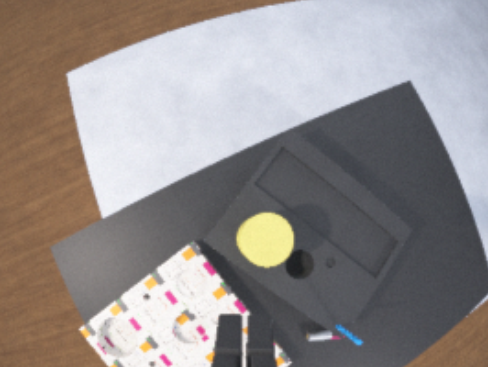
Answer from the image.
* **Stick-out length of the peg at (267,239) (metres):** 0.054 m
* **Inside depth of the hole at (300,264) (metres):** 0.030 m
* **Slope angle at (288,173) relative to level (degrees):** 0 deg
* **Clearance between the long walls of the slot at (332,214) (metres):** 0.053 m
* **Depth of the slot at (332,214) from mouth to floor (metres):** 0.006 m
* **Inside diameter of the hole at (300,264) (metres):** 0.032 m
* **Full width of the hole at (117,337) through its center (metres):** 0.054 m
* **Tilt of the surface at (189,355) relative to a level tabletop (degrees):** 0 deg
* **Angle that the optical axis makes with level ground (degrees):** 80 deg
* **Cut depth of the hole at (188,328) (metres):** 0.011 m
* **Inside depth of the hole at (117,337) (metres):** 0.021 m
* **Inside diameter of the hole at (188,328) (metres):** 0.040 m
